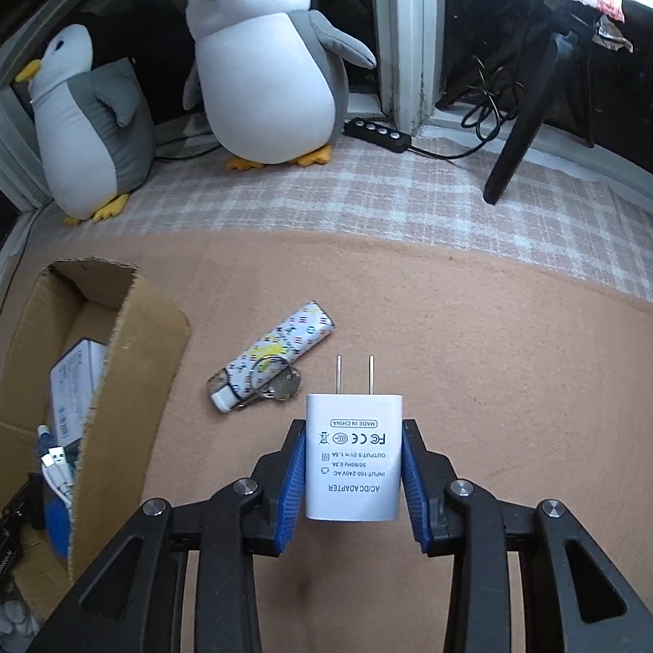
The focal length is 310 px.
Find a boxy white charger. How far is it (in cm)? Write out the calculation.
Pixel: (352, 431)
Opposite edges: (306, 437), (401, 439)
Apparent span = √((401 − 306)² + (439 − 437)²) = 95 px
Physical span ≈ 3.4 cm
Depth = focal length × physical span / apparent span = 310 × 3.4 / 95 = 11.1 cm
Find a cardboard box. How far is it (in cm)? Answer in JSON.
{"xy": [90, 298], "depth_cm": 20.3}
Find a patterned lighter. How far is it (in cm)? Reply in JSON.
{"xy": [307, 325], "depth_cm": 17.3}
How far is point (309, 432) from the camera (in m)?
0.110
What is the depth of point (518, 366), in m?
0.164
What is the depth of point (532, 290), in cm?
18.0
